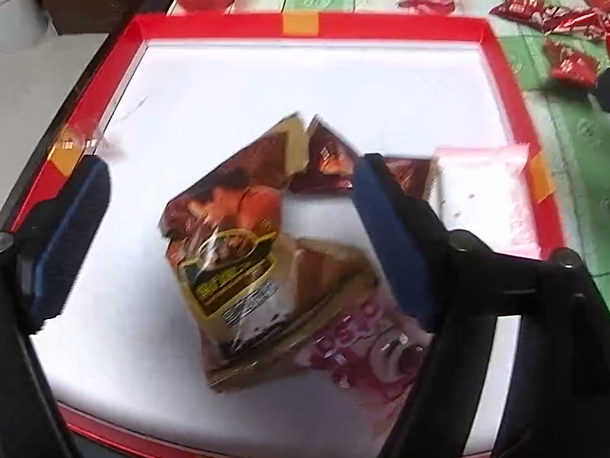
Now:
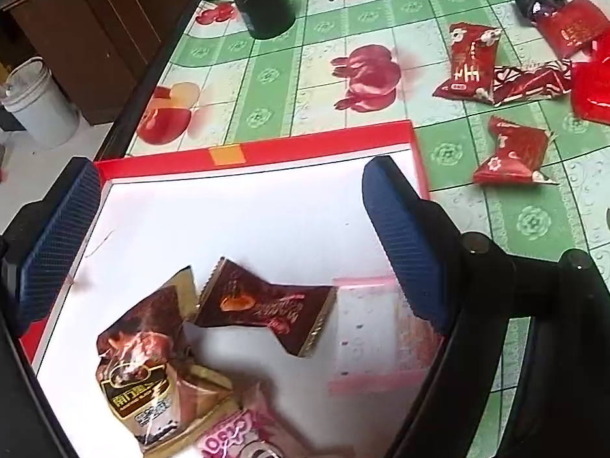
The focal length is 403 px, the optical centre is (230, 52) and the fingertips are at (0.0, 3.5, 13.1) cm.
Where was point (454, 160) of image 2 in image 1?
[516, 68]
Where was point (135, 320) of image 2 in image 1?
[240, 171]
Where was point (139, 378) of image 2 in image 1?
[240, 254]
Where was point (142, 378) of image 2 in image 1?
[243, 254]
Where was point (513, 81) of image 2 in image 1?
[561, 16]
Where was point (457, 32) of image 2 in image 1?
out of view
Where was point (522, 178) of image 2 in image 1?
[588, 85]
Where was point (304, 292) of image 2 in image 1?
[407, 160]
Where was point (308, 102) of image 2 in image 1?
out of view
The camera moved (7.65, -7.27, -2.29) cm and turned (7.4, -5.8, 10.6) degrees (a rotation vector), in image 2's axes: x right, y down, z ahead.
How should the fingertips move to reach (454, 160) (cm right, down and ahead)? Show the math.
Match in image 1: (516, 68)
Lens distortion: too large to triangulate
Estimated depth ≈ 23.3 cm
Right of the camera ≈ 15.0 cm
Down from the camera ≈ 7.2 cm
From the fingertips = (right, down, depth) - fingertips = (15.0, 7.2, 23.3) - (0.0, 3.5, 13.1) = (15.0, 3.7, 10.2) cm
If I closed now, would that point be between the fingertips? no
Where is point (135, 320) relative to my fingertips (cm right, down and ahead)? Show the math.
Match in image 1: (240, 171)
Lens distortion: too large to triangulate
Estimated depth ≈ 16.8 cm
Right of the camera ≈ -4.8 cm
Down from the camera ≈ 13.6 cm
From the fingertips = (right, down, depth) - fingertips = (-4.8, 13.6, 16.8) - (0.0, 3.5, 13.1) = (-4.8, 10.1, 3.7) cm
If I closed now, would that point be between the fingertips? no
